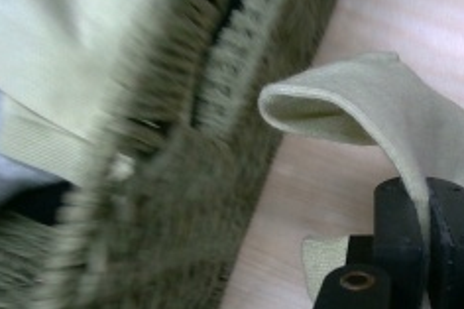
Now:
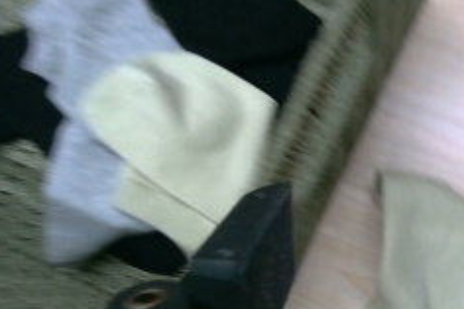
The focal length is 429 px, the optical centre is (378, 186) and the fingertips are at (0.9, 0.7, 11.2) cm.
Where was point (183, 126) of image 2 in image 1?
[75, 41]
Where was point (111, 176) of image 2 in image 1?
out of view
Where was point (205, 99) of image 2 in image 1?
[101, 1]
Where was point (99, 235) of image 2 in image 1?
out of view
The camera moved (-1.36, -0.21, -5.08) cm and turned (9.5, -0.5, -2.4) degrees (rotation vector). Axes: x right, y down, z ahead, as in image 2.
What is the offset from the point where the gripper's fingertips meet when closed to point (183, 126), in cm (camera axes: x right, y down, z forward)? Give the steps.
Match in image 1: (75, 41)
Lens distortion: small
With the camera's turn undone = (75, 41) rotated by (-9.5, 0.5, 2.4) degrees = (98, 106)
Parallax in x = 98 - 183 = -85 px
Pixels from centre = 98 - 378 = -280 px
Depth = (focal length · move right - pixels from centre · move ahead) / parallax = (429 · (-1.36) - (-280) · (-5.08)) / (-85) = (-583.44 - 1422.4) / (-85) = -2005.84 / (-85) = 23.6 cm
Right of the camera = (x - centre x) · depth / focal length = (183 - 378) · 23.6 / 429 = -10.7 cm
Down from the camera = (y - centre y) · depth / focal length = (126 - 186) · 23.6 / 429 = -3.3 cm
From the fingertips = (right, down, depth) - fingertips = (-10.7, -3.3, 23.6) - (0.9, 0.7, 11.2) = (-11.6, -4.0, 12.4) cm
Between the fingers? no
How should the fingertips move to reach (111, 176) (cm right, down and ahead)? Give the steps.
Match in image 1: out of view, so can't triangulate
Estimated depth ≈ 23.2 cm
Right of the camera ≈ -14.6 cm
Down from the camera ≈ -0.6 cm
From the fingertips = (right, down, depth) - fingertips = (-14.6, -0.6, 23.2) - (0.9, 0.7, 11.2) = (-15.5, -1.3, 12.0) cm
Between the fingers? no
